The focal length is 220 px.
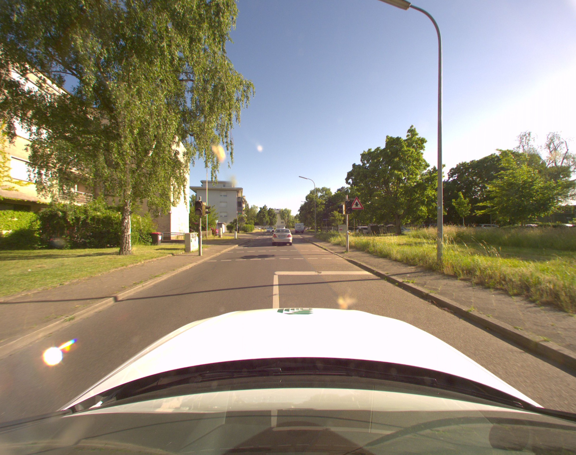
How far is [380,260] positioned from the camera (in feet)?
30.6

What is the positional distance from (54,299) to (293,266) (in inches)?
258

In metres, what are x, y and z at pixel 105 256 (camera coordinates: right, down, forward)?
(-8.62, 1.37, 9.94)

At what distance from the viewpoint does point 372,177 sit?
26.0 meters

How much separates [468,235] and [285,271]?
14635mm

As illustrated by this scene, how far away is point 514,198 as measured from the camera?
15692 mm

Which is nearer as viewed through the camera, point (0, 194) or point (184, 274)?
point (184, 274)

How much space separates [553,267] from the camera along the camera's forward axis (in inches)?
205

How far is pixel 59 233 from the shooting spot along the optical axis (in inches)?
543

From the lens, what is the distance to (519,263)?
6288 millimetres

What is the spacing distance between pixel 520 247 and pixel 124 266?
1780cm

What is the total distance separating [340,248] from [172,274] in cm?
1034

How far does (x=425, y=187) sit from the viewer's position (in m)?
25.9

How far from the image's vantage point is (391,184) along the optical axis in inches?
1321

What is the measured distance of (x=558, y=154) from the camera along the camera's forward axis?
30.0 m

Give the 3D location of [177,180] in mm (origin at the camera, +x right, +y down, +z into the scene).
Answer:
(-6615, -2591, 12411)

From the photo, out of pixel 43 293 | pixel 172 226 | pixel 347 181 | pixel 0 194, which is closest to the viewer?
pixel 43 293

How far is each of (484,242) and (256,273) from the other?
14.8 m

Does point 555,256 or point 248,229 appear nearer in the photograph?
point 555,256

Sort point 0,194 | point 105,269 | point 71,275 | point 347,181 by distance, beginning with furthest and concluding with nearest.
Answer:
point 347,181 > point 0,194 > point 105,269 > point 71,275

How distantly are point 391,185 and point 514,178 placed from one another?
58.3ft

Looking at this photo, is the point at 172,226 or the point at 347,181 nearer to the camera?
the point at 172,226

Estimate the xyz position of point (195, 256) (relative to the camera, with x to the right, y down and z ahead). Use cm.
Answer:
(-532, 162, 1185)
